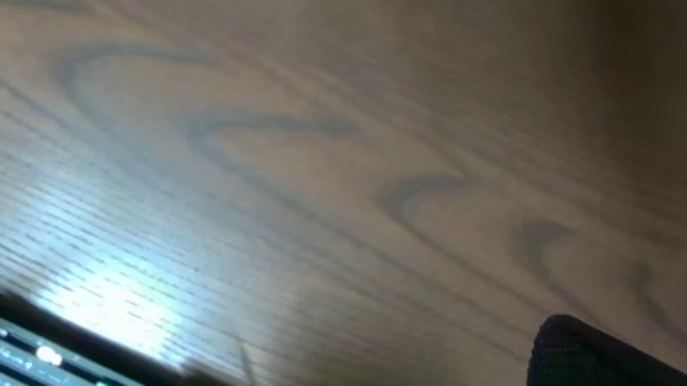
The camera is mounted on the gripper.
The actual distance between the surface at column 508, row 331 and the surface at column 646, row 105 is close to 17.4 centimetres.
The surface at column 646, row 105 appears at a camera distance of 40.7 centimetres.
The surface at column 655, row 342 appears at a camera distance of 42.4 centimetres.
